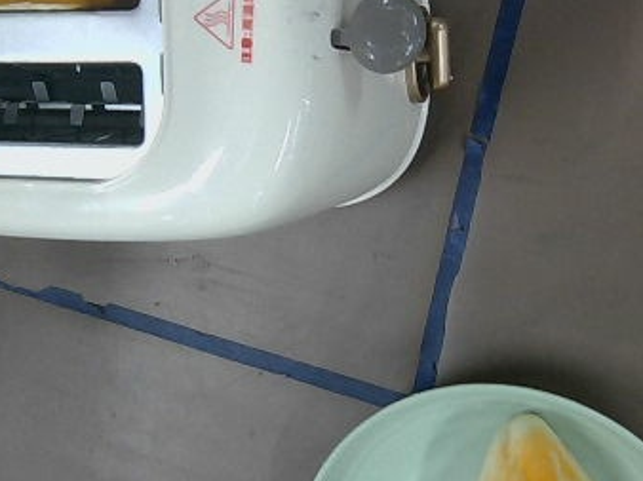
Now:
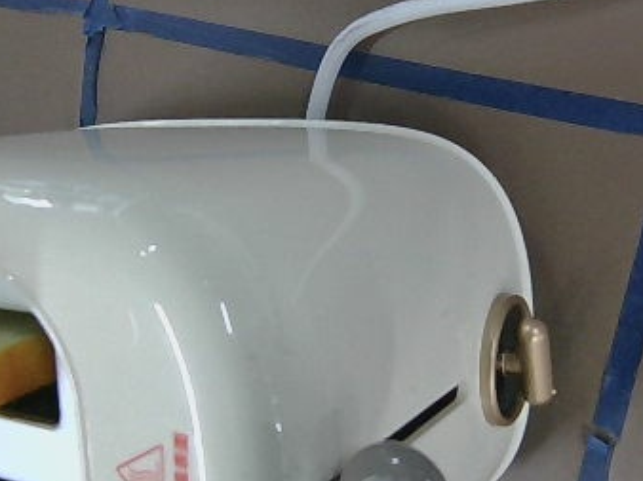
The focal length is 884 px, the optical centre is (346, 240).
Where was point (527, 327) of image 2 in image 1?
[435, 23]
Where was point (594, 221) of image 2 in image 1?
out of view
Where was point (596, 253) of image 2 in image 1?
[472, 1]
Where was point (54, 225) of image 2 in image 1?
out of view
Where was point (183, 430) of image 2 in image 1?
out of view
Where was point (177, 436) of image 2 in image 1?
out of view
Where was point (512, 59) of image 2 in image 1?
out of view
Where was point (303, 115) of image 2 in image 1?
out of view
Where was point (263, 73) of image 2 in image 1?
out of view
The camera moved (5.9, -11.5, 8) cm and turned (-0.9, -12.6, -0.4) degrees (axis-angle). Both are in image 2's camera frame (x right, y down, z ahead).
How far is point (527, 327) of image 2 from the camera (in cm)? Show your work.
Same point in image 1: (435, 23)
Lens distortion: small
Corrected for the turn = (435, 23) rotated by (0.9, 12.6, 0.4) degrees = (642, -1)
Shift in y = -1 - 327 = -328 px
Pixels from centre = -1 - 240 = -241 px
Depth = (focal length * move down - pixels from centre * move ahead) / shift = (884 * (-11.5) - (-241) * 8) / (-328) = (-10166 - (-1928)) / (-328) = -8238 / (-328) = 25.1 cm
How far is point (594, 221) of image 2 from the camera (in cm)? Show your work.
Same point in image 1: out of view, so can't triangulate
Depth: about 28.4 cm
